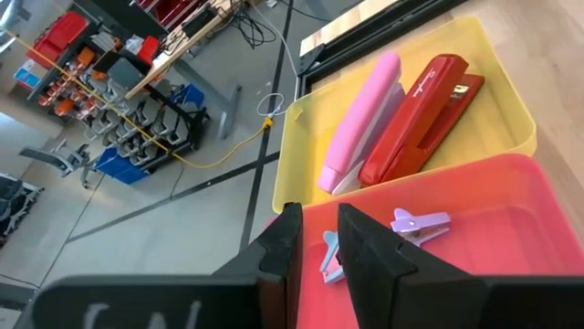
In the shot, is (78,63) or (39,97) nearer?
(78,63)

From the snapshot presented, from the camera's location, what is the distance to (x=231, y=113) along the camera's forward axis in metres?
2.80

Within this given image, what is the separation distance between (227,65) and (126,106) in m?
1.54

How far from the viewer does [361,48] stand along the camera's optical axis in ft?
1.62

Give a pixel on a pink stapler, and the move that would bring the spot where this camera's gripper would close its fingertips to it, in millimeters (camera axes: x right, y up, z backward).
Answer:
[360,123], offset (64, 68, -221)

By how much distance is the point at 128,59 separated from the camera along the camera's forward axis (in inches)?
84.75

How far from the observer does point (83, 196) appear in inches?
161.11

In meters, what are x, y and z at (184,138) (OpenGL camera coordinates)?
(-1.055, 0.280, -2.835)

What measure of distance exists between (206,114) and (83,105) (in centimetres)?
109.9

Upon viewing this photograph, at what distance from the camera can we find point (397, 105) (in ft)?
1.16

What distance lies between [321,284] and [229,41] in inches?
172.14

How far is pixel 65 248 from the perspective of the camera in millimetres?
3652

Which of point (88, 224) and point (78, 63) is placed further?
point (88, 224)

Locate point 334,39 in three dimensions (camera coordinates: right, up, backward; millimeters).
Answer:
(75, 241, -557)

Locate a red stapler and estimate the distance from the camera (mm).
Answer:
(420,120), 300 mm

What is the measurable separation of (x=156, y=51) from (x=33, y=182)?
193.97 inches

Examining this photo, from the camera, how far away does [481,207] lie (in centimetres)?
26.4

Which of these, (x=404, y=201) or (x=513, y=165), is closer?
(x=513, y=165)

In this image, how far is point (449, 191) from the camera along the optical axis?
0.829 feet
